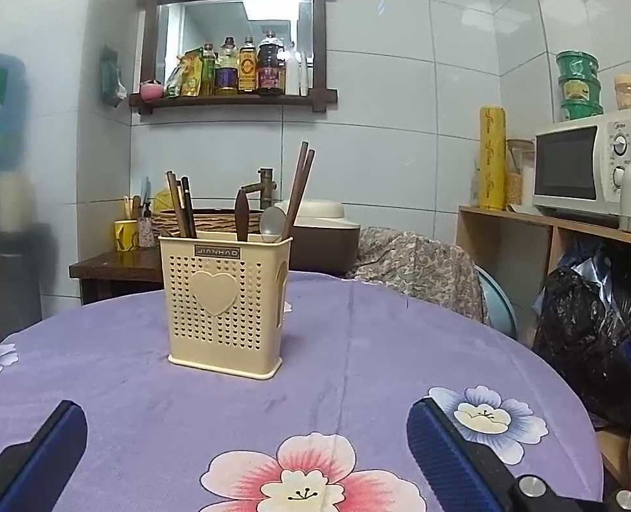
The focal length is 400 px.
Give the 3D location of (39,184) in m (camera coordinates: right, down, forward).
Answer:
(-0.849, -0.248, 1.014)

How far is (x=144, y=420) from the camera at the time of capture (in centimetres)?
32.0

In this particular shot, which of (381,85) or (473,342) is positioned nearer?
(473,342)

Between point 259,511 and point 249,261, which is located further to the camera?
point 249,261

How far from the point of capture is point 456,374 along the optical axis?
465mm

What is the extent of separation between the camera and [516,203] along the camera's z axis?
48.33 inches

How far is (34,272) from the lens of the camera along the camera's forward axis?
40.51 inches

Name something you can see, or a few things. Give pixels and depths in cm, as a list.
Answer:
- metal spoon [275,220]: 46.3 cm
- wooden spoon [241,213]: 40.5 cm
- purple floral cloth [180,421]: 32.8 cm
- cream perforated utensil holder [226,311]: 42.4 cm

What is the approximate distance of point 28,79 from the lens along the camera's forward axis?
3.127ft

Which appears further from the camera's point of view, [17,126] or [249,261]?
[17,126]

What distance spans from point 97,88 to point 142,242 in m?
0.575

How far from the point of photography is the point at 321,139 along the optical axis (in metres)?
1.441

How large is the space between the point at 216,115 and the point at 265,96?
22.3 cm

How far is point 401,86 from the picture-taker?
1.421m

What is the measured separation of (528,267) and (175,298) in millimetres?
1244

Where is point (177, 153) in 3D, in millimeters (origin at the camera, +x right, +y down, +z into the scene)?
(-512, -400, 1421)

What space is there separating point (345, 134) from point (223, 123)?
458 millimetres

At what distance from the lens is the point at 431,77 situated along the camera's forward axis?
1.418m
